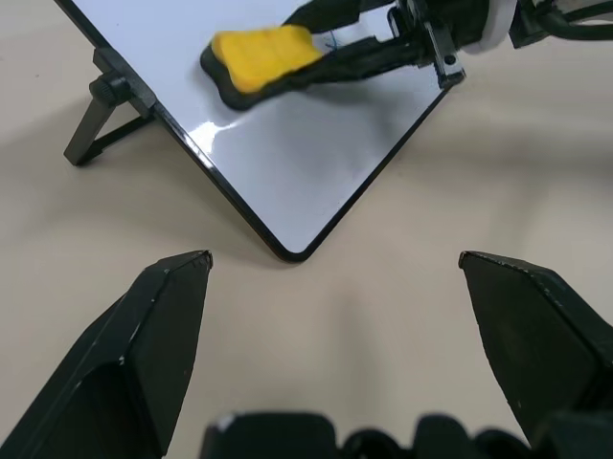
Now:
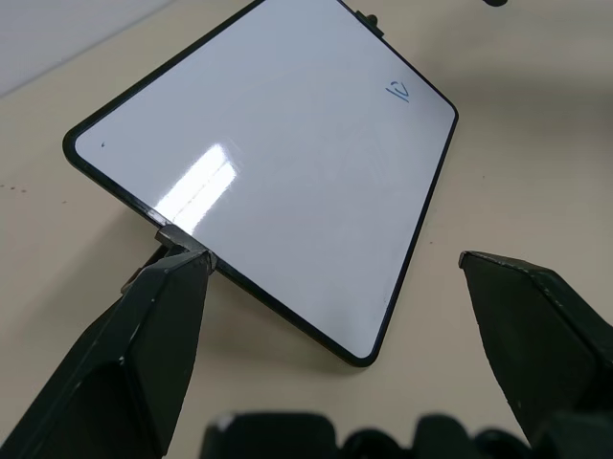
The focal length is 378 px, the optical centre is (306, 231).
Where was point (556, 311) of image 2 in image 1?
on the gripper
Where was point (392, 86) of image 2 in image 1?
hidden
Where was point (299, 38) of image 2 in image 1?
out of view
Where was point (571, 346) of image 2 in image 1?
on the gripper
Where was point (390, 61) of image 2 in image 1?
hidden
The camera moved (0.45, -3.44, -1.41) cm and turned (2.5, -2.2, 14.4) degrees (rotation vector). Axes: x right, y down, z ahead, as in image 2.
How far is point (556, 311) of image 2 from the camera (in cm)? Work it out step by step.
Match in image 1: it moves with the camera, so can't triangulate
Depth by eye ≈ 6.6 cm
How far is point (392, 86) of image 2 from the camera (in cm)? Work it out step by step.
Match in image 1: hidden, so can't triangulate
Depth by eye ≈ 32.9 cm
